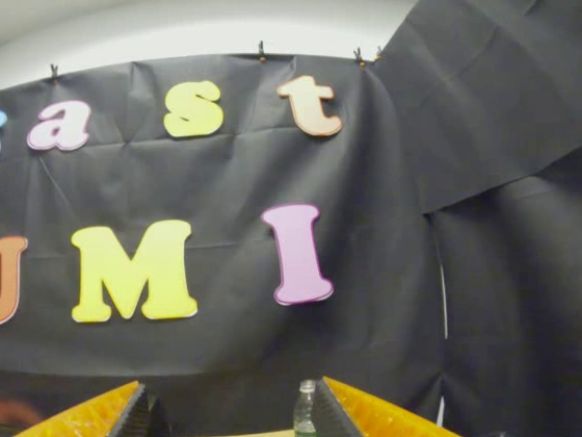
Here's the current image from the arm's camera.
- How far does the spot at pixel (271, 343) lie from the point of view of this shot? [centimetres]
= 83.5
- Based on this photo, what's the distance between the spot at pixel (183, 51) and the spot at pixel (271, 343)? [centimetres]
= 135.3
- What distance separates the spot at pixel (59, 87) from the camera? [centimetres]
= 95.2
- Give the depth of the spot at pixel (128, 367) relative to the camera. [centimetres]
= 72.0
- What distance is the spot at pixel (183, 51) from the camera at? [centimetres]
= 125.5
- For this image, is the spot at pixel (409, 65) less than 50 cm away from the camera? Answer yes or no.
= No
